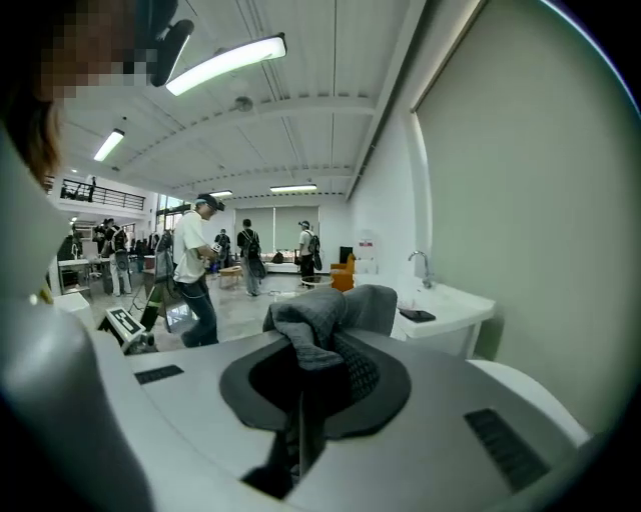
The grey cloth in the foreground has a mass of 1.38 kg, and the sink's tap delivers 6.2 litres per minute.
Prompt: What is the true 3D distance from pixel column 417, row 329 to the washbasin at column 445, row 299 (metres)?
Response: It's about 0.49 m.

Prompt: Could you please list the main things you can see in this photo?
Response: People, ceiling lights, a sink with a tap, grey cloth, tables, window blinds.

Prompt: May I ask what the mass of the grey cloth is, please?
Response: The grey cloth has a mass of 1.38 kg.

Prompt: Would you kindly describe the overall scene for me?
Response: This is a wide-angle view of a large, bright indoor space with a white ceiling and long lights. Several people are standing around, some wearing headgear and backpacks. A dark grey cloth lies in the foreground, and a white sink stands by the wall on the right.

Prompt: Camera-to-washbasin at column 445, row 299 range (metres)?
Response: About 0.73 m.

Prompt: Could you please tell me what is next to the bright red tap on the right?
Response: The tap is actually silver; it's on a white sink.

